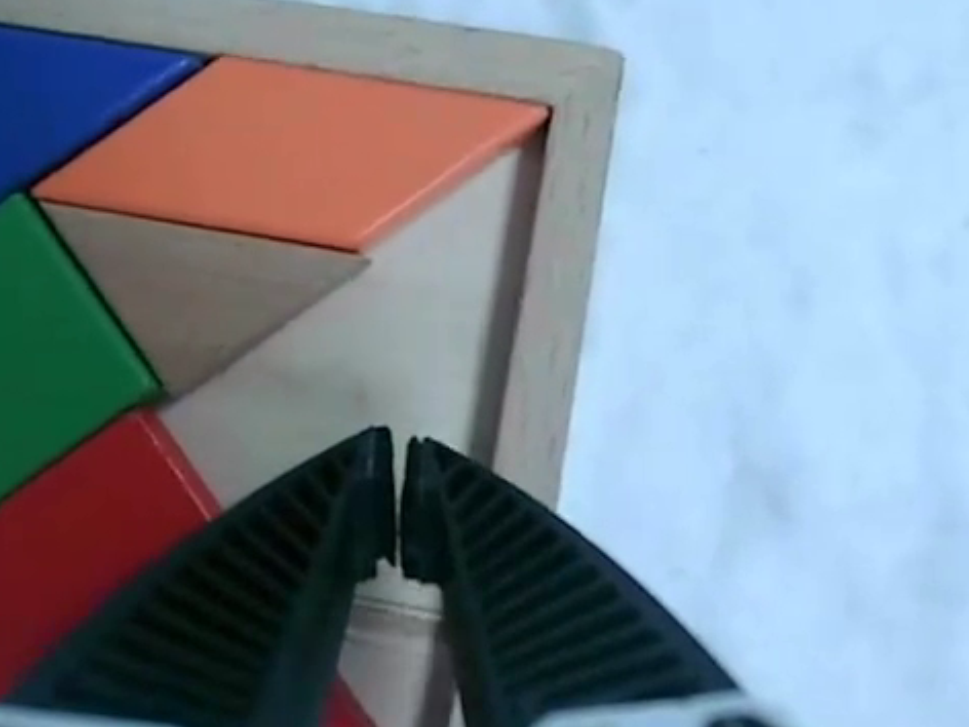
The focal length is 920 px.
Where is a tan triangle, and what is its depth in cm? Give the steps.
Position in the image: (200, 294)
Endpoints: (179, 392), (206, 230)
Size in the image = √((206 − 179)² + (392 − 230)²) = 164 px
True size ≈ 2.5 cm
Distance from the camera = focal length × true size / size in the image = 920 × 2.5 / 164 = 14.0 cm
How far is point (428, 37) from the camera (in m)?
0.149
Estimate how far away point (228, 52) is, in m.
0.147
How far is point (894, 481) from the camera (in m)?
0.148
